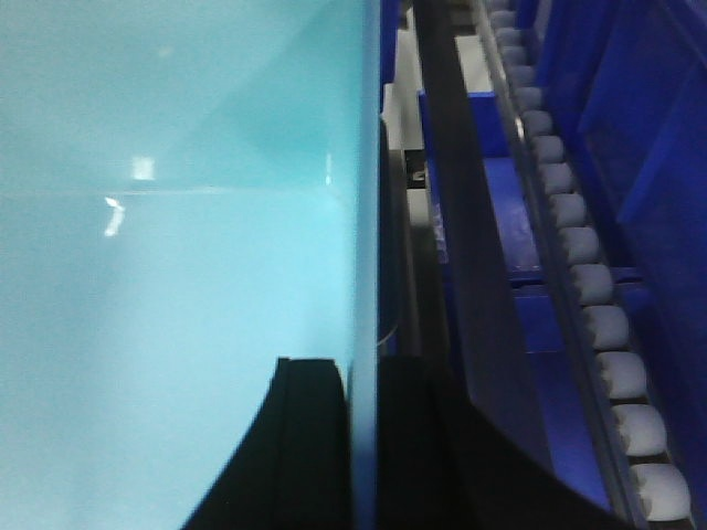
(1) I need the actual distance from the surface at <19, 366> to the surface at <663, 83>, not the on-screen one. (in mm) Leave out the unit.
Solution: 391
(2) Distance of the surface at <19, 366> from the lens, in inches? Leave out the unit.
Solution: 8.4
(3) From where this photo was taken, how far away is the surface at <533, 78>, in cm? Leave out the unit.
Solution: 55.2
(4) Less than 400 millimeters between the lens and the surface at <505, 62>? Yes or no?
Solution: No.
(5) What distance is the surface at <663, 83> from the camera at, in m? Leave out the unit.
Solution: 0.362
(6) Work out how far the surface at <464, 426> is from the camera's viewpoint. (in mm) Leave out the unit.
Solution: 84
